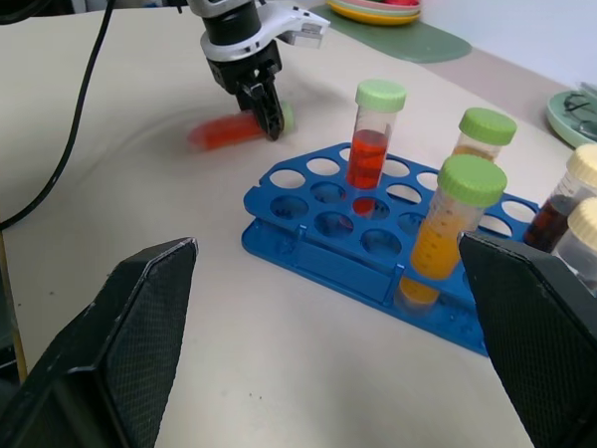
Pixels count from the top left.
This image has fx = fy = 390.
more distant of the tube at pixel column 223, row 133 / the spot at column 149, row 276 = tube at pixel column 223, row 133
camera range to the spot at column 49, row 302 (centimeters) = 25
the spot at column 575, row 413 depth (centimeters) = 6
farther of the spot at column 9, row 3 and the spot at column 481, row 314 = spot at column 9, row 3
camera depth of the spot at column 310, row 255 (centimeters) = 27
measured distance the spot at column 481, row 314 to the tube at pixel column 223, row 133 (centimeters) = 34
